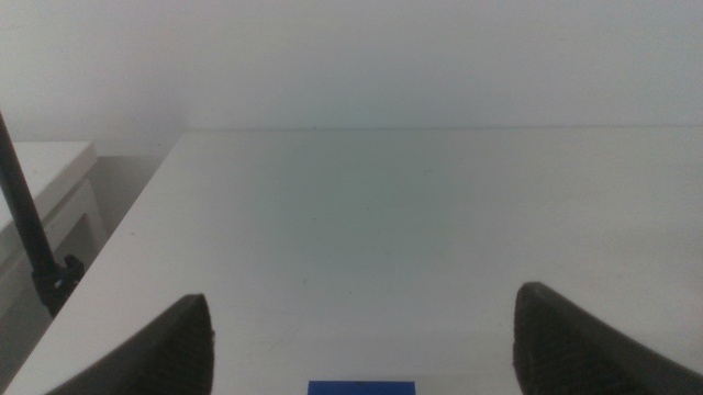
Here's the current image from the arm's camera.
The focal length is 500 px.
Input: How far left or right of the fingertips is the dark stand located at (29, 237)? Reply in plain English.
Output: In the left-right direction, the dark stand located at (29, 237) is displaced from the claw by 29.3 centimeters to the left.
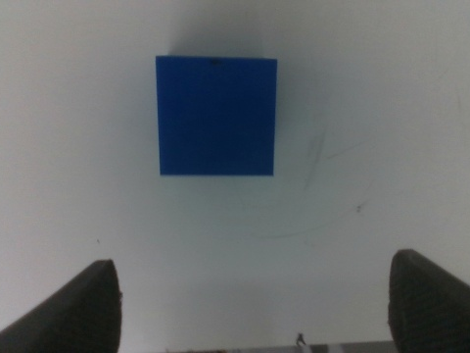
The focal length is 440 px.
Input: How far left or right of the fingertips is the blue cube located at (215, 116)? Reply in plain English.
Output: In the left-right direction, the blue cube located at (215, 116) is displaced from the claw by 1.6 centimeters to the left.
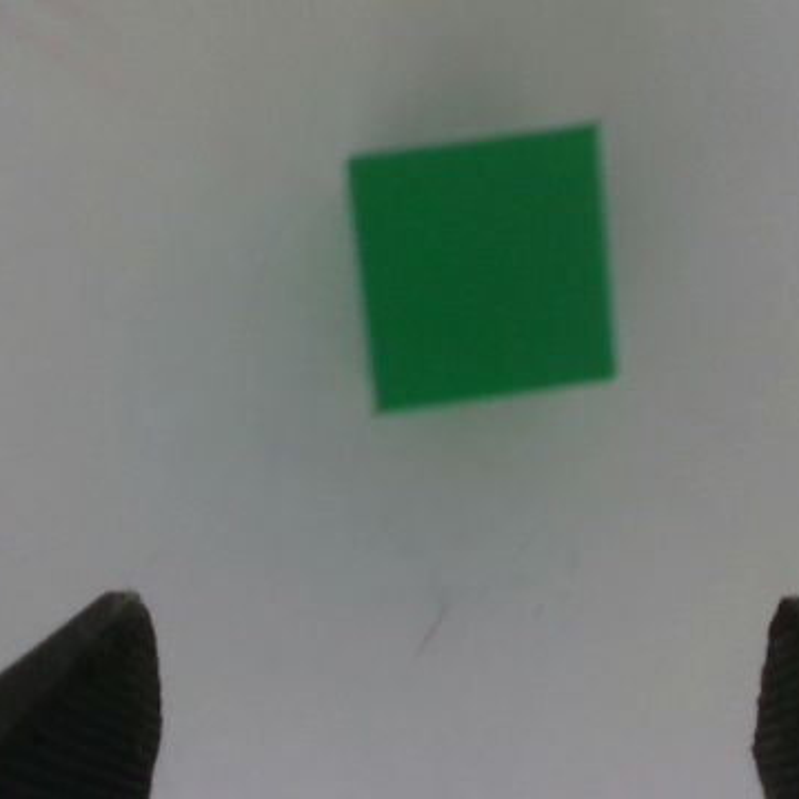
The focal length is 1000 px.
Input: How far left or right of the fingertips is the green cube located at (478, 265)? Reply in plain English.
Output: In the left-right direction, the green cube located at (478, 265) is displaced from the claw by 0.7 centimeters to the right.
